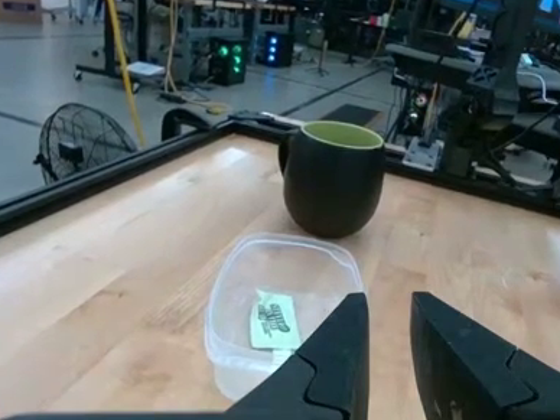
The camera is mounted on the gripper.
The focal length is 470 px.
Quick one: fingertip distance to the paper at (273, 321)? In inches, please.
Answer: I'd put it at 10.0 inches.
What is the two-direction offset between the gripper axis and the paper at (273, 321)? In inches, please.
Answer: It's 2.5 inches left and 5.2 inches down in the gripper's frame.
